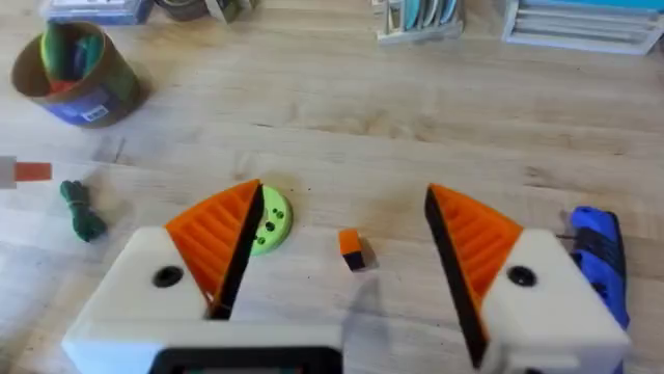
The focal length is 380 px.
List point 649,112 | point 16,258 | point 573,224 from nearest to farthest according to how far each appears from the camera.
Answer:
point 573,224
point 649,112
point 16,258

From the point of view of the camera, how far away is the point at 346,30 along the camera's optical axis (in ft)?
1.98

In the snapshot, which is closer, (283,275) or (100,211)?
(283,275)

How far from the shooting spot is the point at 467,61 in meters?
0.55

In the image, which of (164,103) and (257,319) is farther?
(164,103)

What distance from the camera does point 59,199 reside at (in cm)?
54.8

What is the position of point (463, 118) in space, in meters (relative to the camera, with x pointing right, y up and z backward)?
(0.170, 0.084, -0.509)

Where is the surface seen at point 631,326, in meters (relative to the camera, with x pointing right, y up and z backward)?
(0.299, -0.147, -0.385)

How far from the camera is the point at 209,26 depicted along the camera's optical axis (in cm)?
65.5

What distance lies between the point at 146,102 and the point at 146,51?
0.366ft

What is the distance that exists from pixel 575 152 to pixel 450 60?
0.679 ft

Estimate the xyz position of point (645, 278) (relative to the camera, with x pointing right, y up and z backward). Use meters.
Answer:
(0.326, -0.102, -0.401)

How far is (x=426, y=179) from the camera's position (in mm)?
482

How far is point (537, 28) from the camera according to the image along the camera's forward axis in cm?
52.2

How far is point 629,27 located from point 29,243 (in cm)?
85.2

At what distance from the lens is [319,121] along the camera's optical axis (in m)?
0.54

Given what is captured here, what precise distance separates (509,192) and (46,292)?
60.2cm

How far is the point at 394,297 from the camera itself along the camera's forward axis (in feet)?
1.41

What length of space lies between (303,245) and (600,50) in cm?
48.2

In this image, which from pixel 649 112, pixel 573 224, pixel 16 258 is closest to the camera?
pixel 573 224

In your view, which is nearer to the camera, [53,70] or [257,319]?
[257,319]

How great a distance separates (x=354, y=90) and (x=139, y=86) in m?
0.35

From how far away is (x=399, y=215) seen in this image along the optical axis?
1.534 ft
